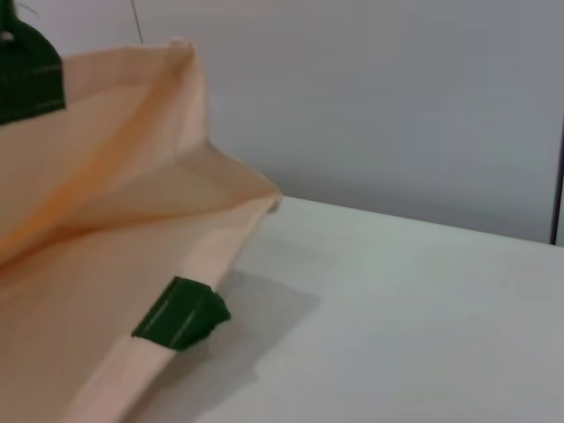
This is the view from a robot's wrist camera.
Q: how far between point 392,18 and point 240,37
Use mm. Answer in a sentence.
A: From point 392,18 to point 240,37 it is 146 mm.
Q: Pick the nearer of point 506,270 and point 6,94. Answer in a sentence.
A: Between point 506,270 and point 6,94, the one closer to the camera is point 6,94.
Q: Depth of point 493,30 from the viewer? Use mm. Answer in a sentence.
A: Point 493,30 sits 350 mm from the camera.
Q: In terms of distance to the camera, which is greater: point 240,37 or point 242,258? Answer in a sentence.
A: Of point 240,37 and point 242,258, the camera is farther from point 240,37.
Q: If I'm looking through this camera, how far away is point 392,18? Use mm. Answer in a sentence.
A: The z-distance from the camera to point 392,18 is 384 mm.
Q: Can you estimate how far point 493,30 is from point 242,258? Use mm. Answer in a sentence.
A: Point 242,258 and point 493,30 are 231 mm apart.
